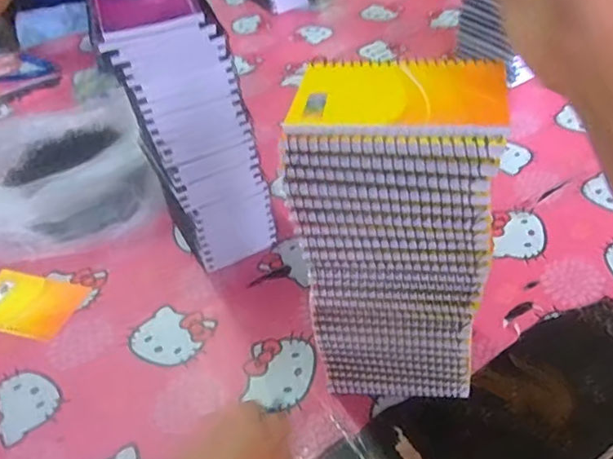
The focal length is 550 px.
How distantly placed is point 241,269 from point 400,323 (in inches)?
10.82

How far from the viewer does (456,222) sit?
341mm

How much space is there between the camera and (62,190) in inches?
26.84

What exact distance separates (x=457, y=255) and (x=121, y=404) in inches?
14.38

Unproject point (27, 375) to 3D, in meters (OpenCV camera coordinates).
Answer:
(-0.285, 0.153, 0.592)

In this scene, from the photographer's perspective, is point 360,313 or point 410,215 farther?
point 360,313

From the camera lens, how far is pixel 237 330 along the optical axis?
0.592 metres

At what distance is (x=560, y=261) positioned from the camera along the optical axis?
0.593 meters

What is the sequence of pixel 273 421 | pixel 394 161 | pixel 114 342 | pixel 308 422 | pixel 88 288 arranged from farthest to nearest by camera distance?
1. pixel 88 288
2. pixel 114 342
3. pixel 308 422
4. pixel 273 421
5. pixel 394 161

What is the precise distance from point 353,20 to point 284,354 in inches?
31.81

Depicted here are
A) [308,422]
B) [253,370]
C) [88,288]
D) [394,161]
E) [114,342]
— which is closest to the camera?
[394,161]

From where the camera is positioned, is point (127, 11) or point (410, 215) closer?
point (410, 215)

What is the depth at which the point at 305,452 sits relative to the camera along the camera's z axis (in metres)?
0.475

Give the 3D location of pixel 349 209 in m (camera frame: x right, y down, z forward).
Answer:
(0.029, -0.012, 0.355)

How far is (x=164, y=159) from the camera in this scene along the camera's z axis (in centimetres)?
56.3

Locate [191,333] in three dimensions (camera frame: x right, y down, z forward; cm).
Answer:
(-12.0, 11.2, 59.7)

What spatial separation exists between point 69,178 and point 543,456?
0.587 m

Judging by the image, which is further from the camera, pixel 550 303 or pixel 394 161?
pixel 550 303

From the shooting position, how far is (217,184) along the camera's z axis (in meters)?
0.597

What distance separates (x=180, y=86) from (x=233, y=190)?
0.415 feet

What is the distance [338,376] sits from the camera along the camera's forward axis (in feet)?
1.642

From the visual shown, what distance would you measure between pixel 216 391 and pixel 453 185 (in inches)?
13.00

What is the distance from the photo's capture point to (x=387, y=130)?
0.320 metres
